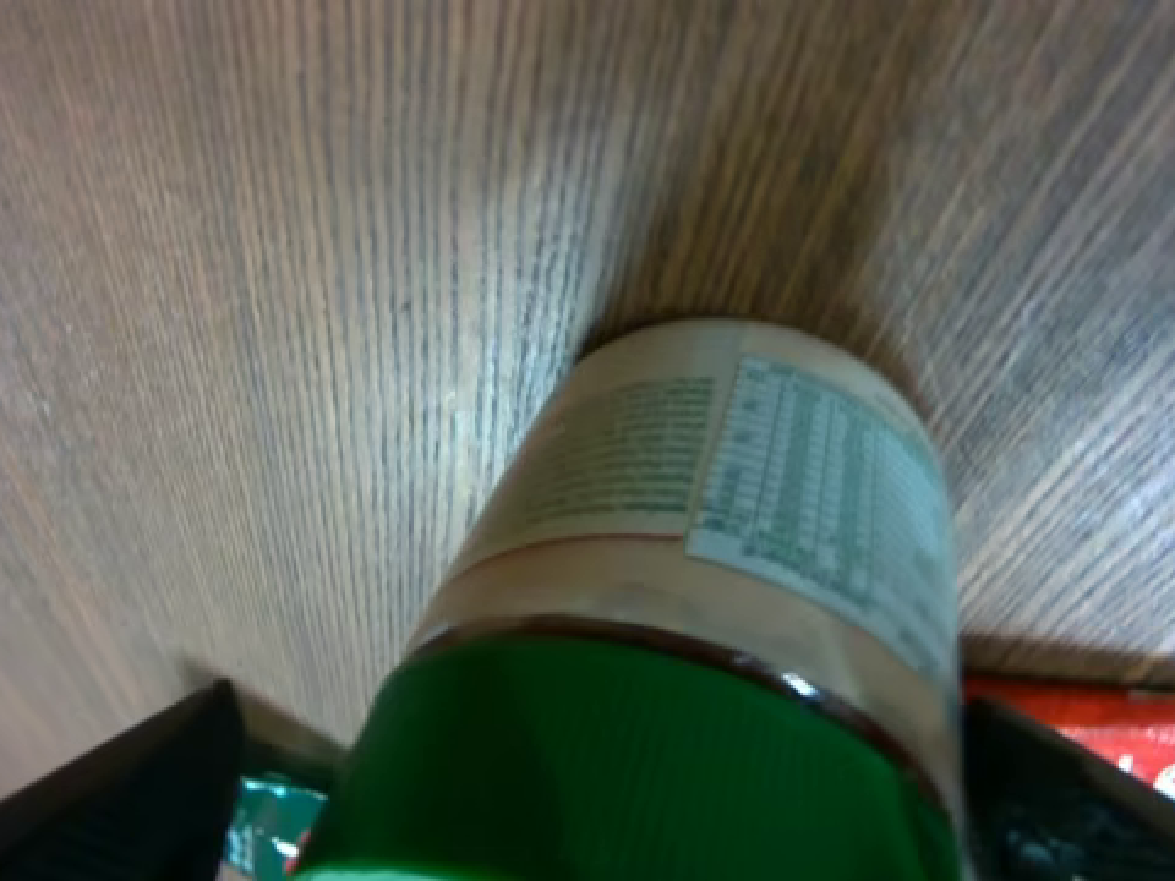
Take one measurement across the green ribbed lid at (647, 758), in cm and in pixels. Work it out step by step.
True size ≈ 5.0 cm
Edge pixels: (352, 756), (888, 760)
Apparent size = √((888 - 352)² + (760 - 756)²) = 536 px
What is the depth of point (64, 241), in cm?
15.0
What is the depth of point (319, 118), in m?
0.12
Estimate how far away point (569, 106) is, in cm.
10.5
